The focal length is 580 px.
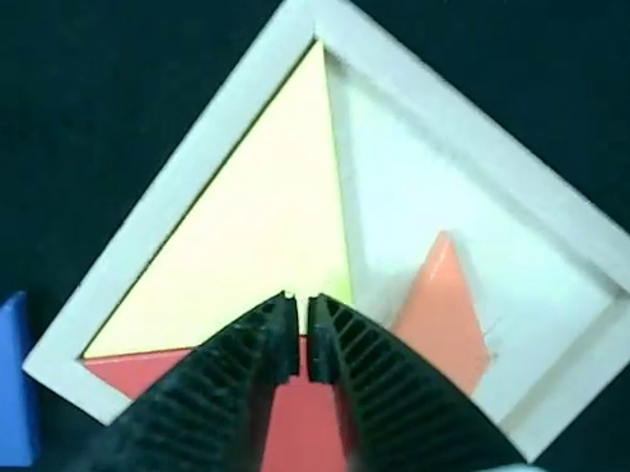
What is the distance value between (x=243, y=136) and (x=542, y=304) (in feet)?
0.288

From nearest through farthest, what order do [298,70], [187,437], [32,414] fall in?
[187,437] < [298,70] < [32,414]

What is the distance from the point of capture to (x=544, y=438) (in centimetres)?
15.8

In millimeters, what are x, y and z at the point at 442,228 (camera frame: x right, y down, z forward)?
(32, -2, 144)

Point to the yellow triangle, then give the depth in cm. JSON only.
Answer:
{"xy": [256, 244], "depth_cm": 14.4}

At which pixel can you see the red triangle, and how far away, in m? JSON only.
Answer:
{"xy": [307, 440], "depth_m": 0.155}

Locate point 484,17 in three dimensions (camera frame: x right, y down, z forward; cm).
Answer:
(4.0, -5.1, 13.5)

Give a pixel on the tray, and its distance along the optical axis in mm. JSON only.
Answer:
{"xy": [471, 107], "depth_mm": 137}

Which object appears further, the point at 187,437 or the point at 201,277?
the point at 201,277

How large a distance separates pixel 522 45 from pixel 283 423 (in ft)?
0.369

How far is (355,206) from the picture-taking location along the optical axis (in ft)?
0.471

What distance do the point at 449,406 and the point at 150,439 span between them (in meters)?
0.047

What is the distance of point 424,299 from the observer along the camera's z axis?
145 millimetres

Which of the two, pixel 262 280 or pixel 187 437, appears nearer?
pixel 187 437

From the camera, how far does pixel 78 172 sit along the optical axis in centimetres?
14.3

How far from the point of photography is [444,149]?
0.459 feet

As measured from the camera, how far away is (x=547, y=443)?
0.159 meters

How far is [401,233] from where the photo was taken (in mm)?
145

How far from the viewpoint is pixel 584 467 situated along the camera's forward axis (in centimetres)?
16.1

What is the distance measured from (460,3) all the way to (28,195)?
0.114m
